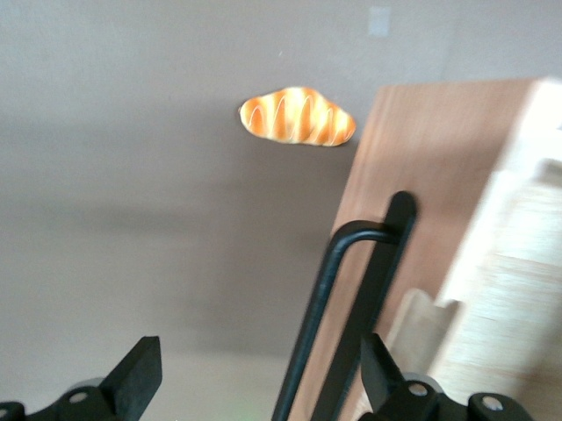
the striped orange bread roll at 290,114 side relative to gripper (left/right): right
in-hand camera vertical offset from the gripper axis to the striped orange bread roll at 290,114: up by 13 centimeters
